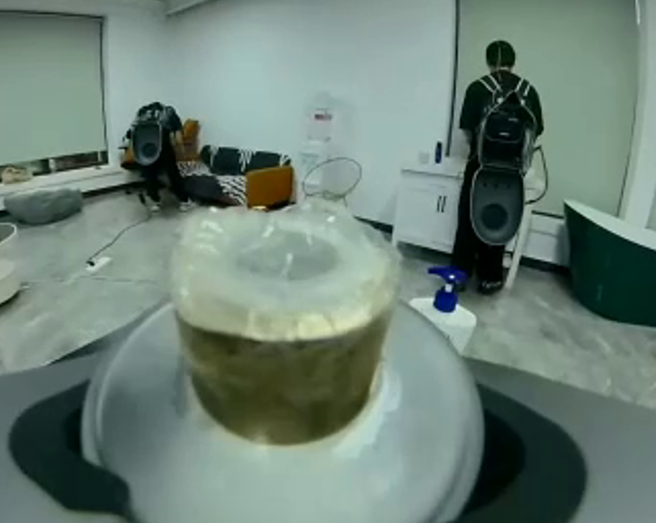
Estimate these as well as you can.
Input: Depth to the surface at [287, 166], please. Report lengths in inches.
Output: 135.7
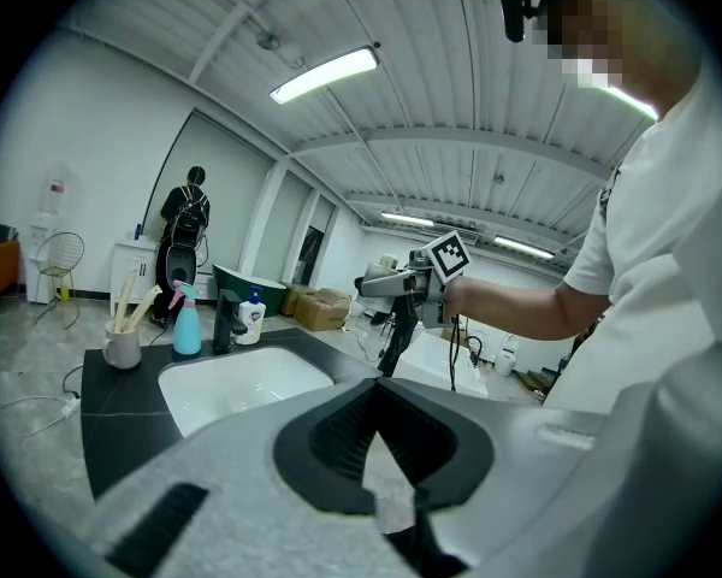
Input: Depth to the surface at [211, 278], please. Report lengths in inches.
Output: 92.7
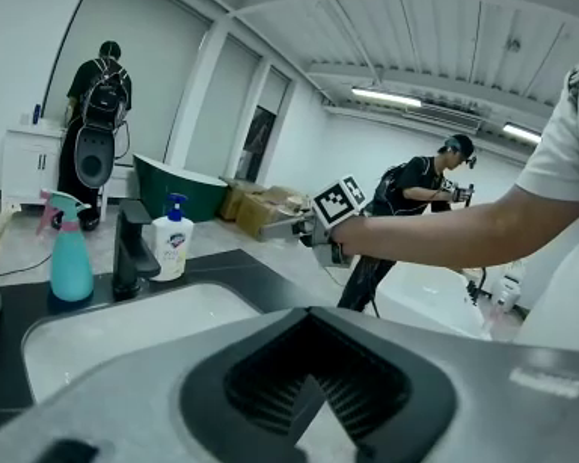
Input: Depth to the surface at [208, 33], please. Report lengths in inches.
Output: 90.6
